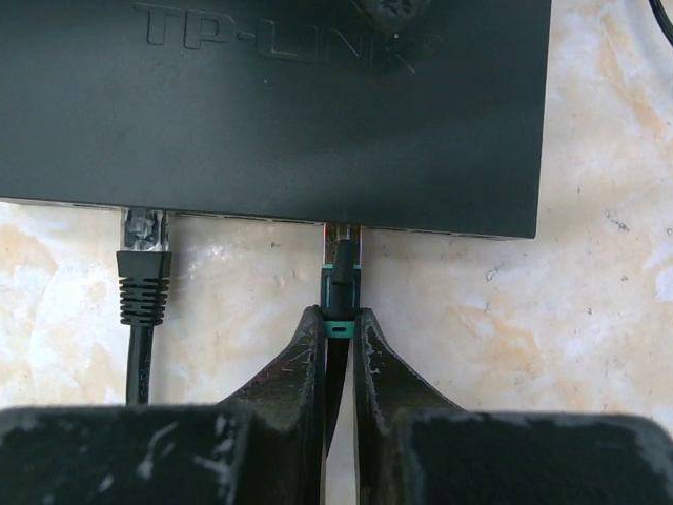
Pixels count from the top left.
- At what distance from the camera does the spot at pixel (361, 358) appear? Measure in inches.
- 4.0 in
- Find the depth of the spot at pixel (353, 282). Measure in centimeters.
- 13.4 cm
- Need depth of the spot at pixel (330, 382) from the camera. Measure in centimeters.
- 8.7 cm
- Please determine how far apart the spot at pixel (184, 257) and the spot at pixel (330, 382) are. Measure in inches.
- 3.2 in
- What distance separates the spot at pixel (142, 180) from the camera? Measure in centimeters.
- 12.3 cm
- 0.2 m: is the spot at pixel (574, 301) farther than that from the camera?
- No
